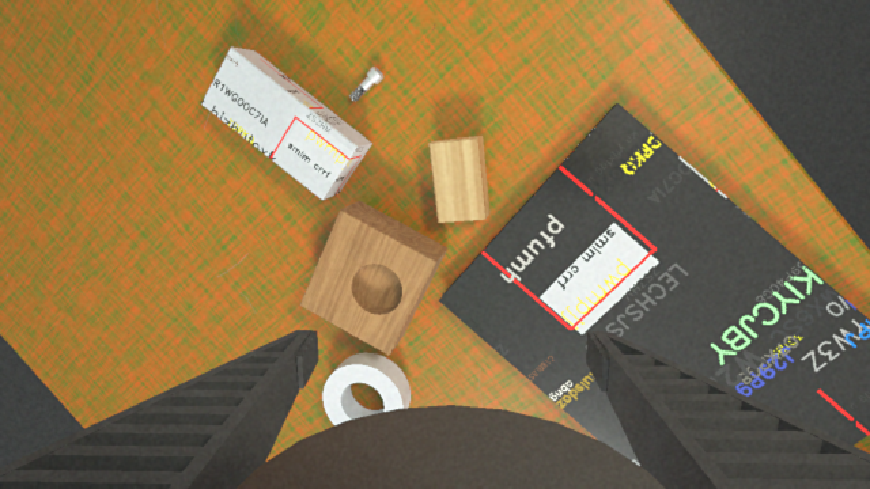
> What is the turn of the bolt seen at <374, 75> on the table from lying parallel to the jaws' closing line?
42 deg
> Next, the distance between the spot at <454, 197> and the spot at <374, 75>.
8.9 centimeters
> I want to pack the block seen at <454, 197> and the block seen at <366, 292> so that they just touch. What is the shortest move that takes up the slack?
1.8 centimeters
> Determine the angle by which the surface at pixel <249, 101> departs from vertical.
90 deg
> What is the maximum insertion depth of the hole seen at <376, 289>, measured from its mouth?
1.2 centimeters
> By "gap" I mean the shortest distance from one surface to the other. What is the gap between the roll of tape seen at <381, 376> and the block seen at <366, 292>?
2.2 centimeters
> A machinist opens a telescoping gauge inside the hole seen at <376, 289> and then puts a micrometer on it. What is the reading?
3.3 centimeters
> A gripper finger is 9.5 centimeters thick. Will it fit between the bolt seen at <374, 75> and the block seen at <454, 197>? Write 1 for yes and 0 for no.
0
